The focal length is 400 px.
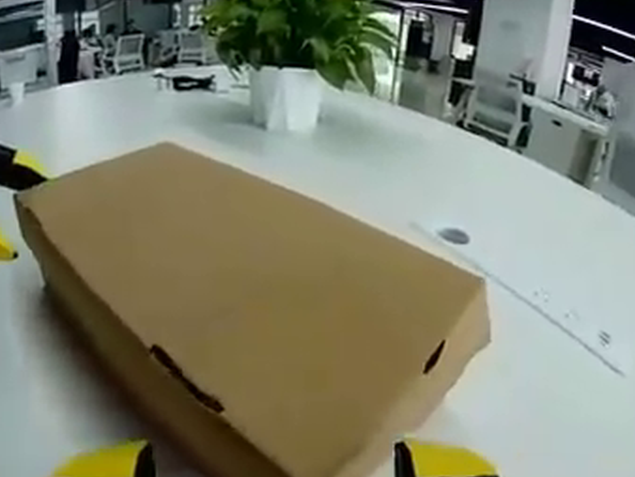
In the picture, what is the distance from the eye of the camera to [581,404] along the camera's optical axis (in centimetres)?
24.3

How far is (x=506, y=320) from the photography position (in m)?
0.325

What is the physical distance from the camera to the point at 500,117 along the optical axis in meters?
2.851

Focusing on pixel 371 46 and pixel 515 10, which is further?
pixel 515 10

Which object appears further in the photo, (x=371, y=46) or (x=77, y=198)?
(x=371, y=46)

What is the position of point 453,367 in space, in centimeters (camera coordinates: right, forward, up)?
(6.7, 17.7, -6.1)

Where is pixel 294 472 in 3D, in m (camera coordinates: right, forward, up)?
(-0.006, 0.103, -0.069)

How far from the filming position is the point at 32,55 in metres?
1.717

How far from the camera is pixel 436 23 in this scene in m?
5.630

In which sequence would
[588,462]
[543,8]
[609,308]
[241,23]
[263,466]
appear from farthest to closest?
[543,8], [241,23], [609,308], [588,462], [263,466]

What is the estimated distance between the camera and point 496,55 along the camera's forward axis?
4636 millimetres

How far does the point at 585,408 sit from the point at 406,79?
19.809 feet

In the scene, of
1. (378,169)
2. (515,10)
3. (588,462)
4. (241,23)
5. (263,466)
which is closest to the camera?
(263,466)

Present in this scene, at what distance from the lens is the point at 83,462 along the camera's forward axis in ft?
0.254

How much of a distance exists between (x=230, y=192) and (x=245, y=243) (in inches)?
2.57

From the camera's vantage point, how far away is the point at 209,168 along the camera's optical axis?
0.289 metres

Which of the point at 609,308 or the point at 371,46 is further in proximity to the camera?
the point at 371,46

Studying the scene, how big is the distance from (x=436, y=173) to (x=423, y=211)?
0.559ft

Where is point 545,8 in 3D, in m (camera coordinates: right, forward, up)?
(3.020, 3.874, 3.020)

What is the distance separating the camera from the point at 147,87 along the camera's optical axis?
46.14 inches

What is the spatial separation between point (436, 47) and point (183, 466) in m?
6.799

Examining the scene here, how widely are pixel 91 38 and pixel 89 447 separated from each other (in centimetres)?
692.2

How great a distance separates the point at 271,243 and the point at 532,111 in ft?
10.218
